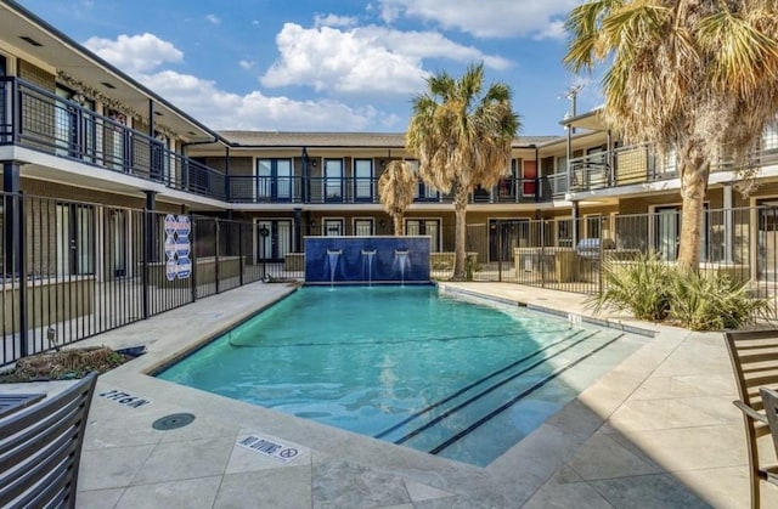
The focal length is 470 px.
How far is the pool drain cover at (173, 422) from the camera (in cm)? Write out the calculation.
Edge pixels: (151, 426), (195, 416)
Actual span ~ 35.5 cm
Span in the image = sqrt((195 - 151)**2 + (426 - 416)**2) = 45 px
Depth = focal length * actual span / span in the image = 470 * 35.5 / 45 = 370.8 cm
